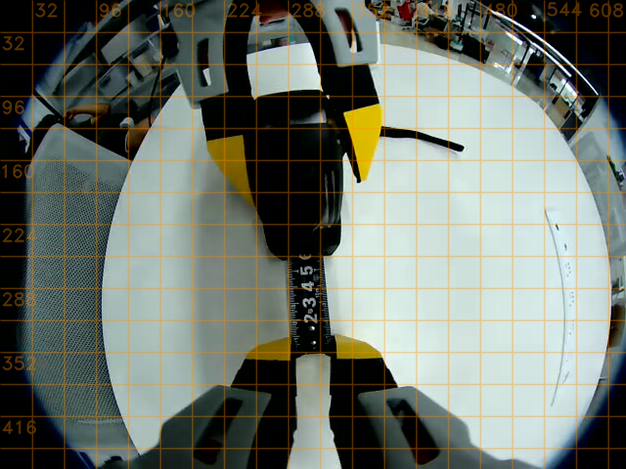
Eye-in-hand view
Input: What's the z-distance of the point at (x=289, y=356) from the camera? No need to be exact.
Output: It's roughly 3in from the lens.
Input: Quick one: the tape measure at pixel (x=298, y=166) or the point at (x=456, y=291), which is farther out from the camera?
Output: The point at (x=456, y=291), by depth.
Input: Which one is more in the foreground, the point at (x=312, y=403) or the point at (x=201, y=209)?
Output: The point at (x=312, y=403), it seems.
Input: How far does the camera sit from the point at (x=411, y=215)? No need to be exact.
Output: Approximately 6in.
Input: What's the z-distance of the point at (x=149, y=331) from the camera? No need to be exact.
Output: Somewhere near 5in.
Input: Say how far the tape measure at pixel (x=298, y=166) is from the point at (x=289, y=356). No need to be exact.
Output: That's roughly 3in.
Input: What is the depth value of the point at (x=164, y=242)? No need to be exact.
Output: 6in, roughly.
